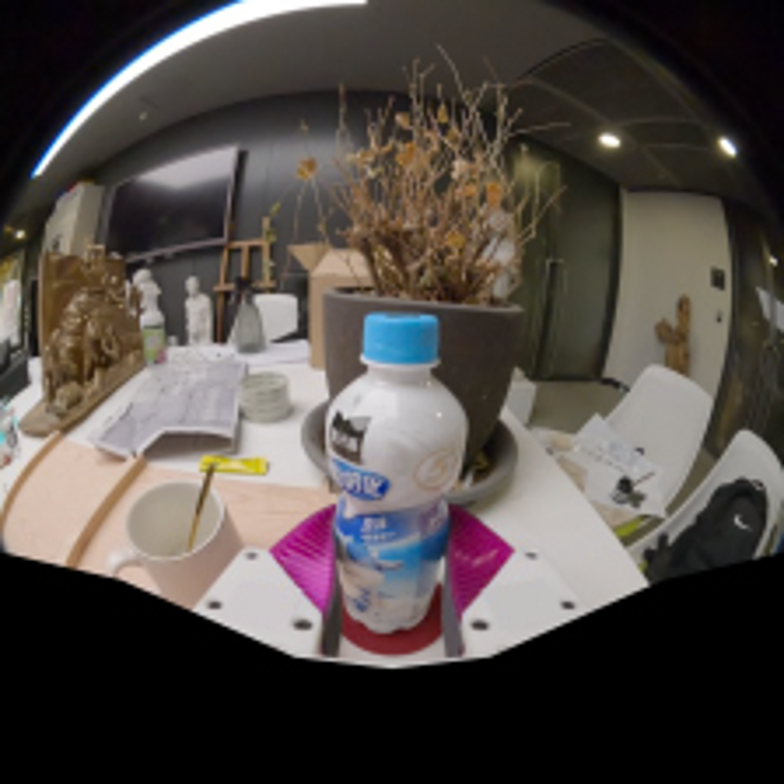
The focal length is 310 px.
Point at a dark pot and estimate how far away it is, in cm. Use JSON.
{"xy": [481, 348], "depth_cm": 26.0}
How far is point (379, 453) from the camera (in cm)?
9.6
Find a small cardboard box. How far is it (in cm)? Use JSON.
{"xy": [341, 267], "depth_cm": 61.3}
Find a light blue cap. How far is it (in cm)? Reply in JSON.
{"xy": [390, 337], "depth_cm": 9.7}
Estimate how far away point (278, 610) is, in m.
0.065
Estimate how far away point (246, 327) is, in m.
0.728
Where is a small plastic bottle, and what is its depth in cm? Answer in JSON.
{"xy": [397, 435], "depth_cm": 9.6}
